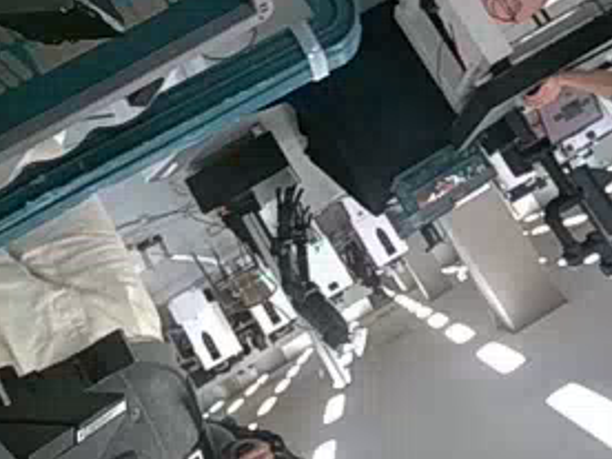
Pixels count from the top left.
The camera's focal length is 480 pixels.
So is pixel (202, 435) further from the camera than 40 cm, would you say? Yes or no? yes
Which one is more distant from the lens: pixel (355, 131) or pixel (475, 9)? pixel (355, 131)
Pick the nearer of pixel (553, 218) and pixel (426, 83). pixel (553, 218)
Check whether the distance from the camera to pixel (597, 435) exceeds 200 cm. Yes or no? yes
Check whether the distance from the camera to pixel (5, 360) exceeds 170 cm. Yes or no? no
